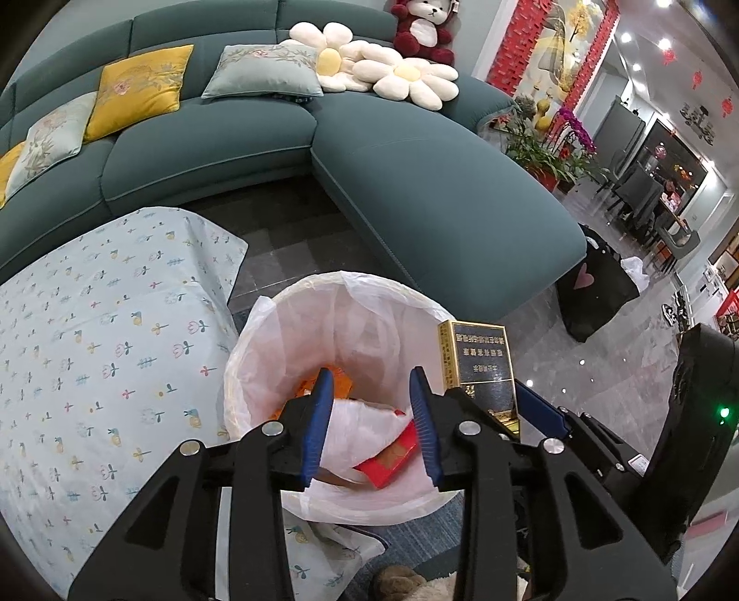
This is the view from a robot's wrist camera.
Operator: Where along the depth axis is pixel <249, 453>, counting from the camera?
(1) 8.0 in (2) 1.4 in (3) 2.5 in (4) 4.5 in
Robot: 3
Operator: In this picture, how far from the camera is pixel <560, 391>?
(1) 59.7 in (2) 33.9 in (3) 19.3 in
Robot: 2
Operator: I want to know how far pixel <590, 423> is from the camera.
(1) 2.5 in (2) 5.4 in
Robot: 2
Operator: Depth of pixel <442, 244> from the viewer?
(1) 10.1 in (2) 20.7 in (3) 42.7 in (4) 87.8 in
Robot: 2
Operator: Which of these two is further from the camera: pixel <206, 476>, pixel <552, 95>?
(1) pixel <206, 476> (2) pixel <552, 95>
Robot: 2
